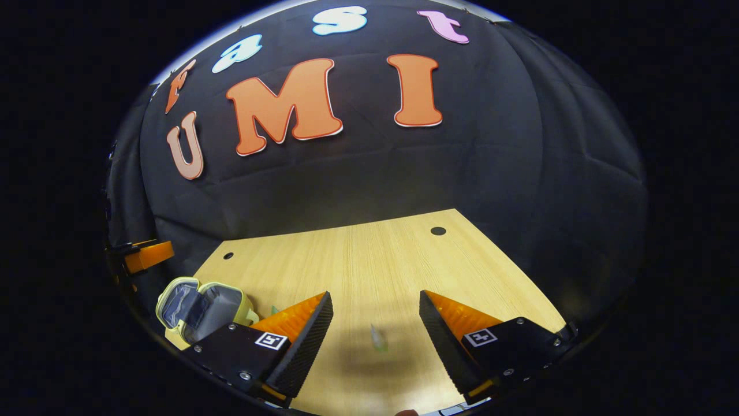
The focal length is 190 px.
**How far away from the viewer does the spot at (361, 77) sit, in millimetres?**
405 millimetres

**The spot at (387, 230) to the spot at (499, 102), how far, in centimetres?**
71.0 centimetres

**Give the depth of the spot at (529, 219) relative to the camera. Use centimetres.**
59.2 centimetres

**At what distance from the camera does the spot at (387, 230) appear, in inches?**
25.8 inches

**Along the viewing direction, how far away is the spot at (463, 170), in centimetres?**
61.4 centimetres

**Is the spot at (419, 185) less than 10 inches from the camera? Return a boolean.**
false

